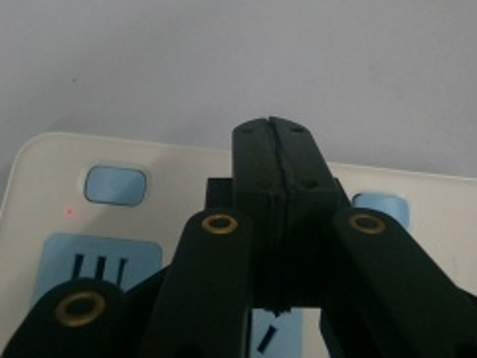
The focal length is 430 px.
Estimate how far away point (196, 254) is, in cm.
6.3
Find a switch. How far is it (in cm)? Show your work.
Pixel: (115, 184)
Edges: (86, 183), (145, 188)
Apparent size = sqrt((145 - 86)^2 + (188 - 183)^2) = 59 px
Actual size: about 1.9 cm
Depth = focal length * actual size / apparent size = 430 * 1.9 / 59 = 13.8 cm
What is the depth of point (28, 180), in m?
0.135
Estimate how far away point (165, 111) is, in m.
0.178
